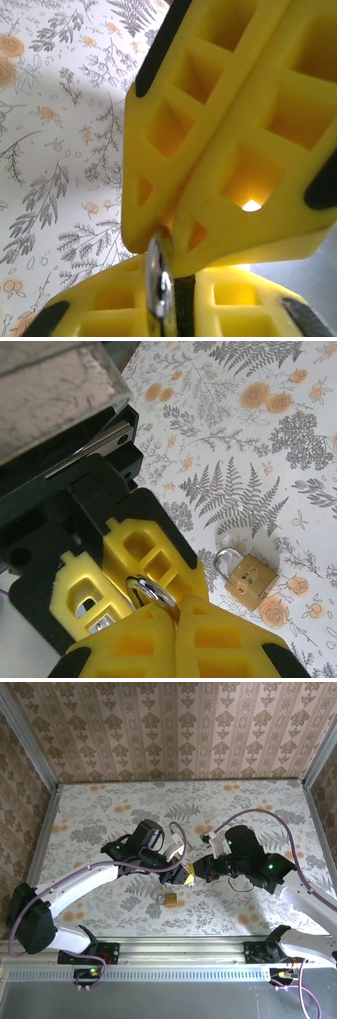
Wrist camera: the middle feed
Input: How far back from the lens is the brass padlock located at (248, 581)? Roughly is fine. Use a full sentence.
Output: The depth of the brass padlock located at (248, 581) is 0.29 m.
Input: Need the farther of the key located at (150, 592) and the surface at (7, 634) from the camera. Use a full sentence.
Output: Of the key located at (150, 592) and the surface at (7, 634), the one farther from the camera is the surface at (7, 634).
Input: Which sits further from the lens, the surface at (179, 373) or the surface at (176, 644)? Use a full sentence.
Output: Between the surface at (179, 373) and the surface at (176, 644), the one that lies farther from the camera is the surface at (179, 373).
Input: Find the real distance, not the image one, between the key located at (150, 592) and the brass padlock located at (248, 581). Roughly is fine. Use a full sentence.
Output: The distance of the key located at (150, 592) from the brass padlock located at (248, 581) is about 0.22 m.
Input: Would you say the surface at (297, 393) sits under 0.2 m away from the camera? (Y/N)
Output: N.
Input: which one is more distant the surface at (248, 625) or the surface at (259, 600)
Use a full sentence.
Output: In terms of distance to the camera, between the surface at (248, 625) and the surface at (259, 600) the larger belongs to the surface at (259, 600).
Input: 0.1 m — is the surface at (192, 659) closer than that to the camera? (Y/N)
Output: Y.
